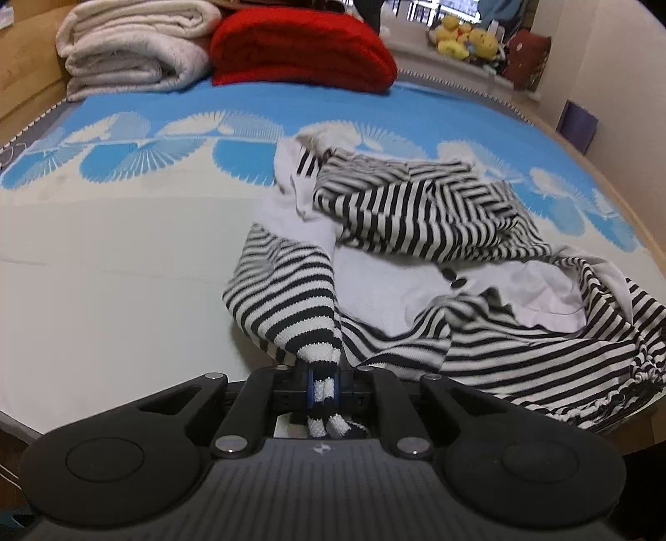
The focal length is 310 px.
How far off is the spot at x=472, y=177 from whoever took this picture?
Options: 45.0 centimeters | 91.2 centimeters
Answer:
45.0 centimeters
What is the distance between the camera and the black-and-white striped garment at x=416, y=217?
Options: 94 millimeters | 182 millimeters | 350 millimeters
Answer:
350 millimeters
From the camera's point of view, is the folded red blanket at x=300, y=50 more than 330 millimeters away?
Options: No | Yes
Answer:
Yes
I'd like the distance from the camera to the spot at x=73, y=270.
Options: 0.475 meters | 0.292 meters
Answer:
0.292 meters
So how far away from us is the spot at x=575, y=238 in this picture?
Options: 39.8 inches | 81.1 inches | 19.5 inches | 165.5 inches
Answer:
19.5 inches
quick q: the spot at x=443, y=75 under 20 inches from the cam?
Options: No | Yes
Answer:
No
